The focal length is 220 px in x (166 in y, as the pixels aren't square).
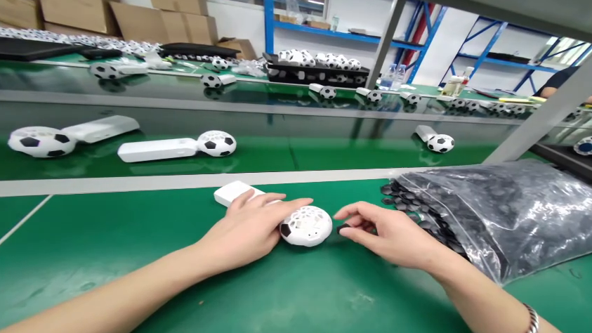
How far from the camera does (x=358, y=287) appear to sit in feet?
0.790

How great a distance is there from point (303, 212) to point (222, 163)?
0.278 m

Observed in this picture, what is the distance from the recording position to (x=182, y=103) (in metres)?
1.036

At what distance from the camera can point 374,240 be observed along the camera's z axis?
0.214 metres

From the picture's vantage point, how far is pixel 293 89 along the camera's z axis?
1088mm

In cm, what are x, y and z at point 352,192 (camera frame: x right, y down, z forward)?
(10.1, 6.2, 38.4)

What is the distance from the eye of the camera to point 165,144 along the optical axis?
1.433 ft

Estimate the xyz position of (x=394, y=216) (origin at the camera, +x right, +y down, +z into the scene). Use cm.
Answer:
(10.0, 6.8, 21.2)

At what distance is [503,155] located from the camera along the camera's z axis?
0.433 m

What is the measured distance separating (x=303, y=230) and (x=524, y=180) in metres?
0.409

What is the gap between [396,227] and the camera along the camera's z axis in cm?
20.3

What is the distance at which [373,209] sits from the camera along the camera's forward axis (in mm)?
229

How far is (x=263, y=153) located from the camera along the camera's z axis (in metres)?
0.584

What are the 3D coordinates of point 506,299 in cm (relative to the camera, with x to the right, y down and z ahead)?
(18.3, 15.5, 15.9)
